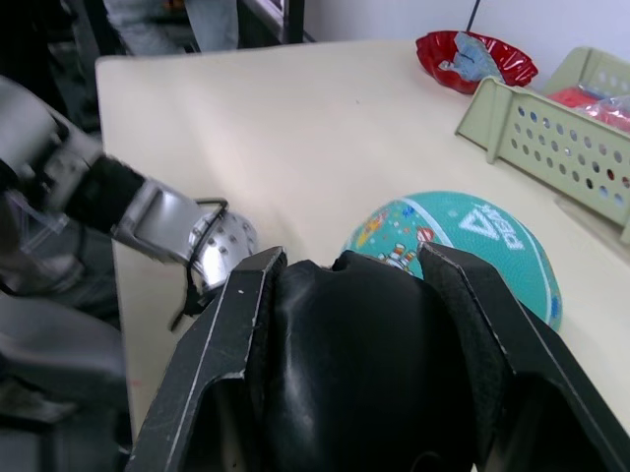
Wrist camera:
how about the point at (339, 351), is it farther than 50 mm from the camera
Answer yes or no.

Yes

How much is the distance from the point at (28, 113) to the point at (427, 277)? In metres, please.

0.316 m

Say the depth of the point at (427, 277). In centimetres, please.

9.4 cm

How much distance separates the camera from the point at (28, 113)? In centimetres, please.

27.7 cm

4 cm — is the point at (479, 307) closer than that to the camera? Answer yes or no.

No

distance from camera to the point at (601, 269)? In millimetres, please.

442 mm

